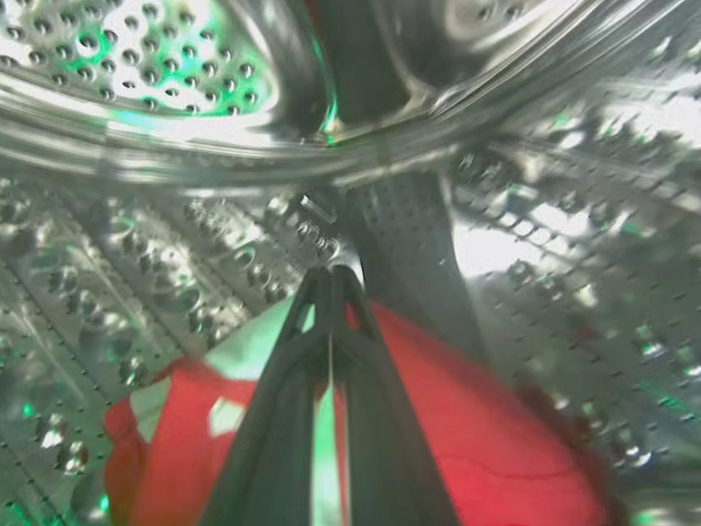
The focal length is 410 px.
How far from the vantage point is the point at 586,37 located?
247mm

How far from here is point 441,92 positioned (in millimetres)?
283

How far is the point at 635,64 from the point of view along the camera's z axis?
0.782 ft

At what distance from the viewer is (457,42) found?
0.26 meters

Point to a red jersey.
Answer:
(474, 439)

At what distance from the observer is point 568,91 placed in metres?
0.26

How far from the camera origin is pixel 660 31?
22.9cm

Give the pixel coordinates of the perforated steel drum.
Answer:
(59,240)

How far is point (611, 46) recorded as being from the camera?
24.3 cm
